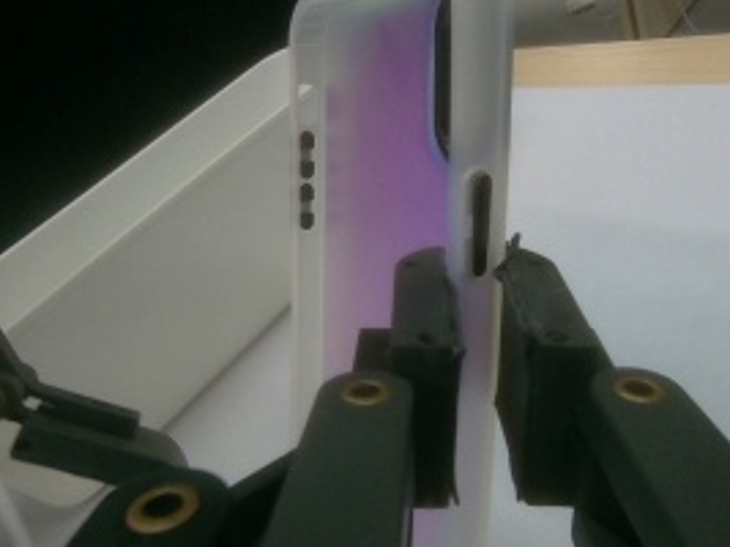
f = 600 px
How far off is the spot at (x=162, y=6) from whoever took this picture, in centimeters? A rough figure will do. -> Approximately 80 centimeters.
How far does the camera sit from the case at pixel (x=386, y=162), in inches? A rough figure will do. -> Approximately 5 inches.
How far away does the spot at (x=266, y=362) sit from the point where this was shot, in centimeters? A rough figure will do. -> Approximately 32 centimeters.
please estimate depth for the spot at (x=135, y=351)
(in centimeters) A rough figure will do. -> Approximately 29 centimeters.
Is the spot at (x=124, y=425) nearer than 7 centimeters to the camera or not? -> No.
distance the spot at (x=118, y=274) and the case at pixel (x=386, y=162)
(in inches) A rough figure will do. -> Approximately 7 inches.
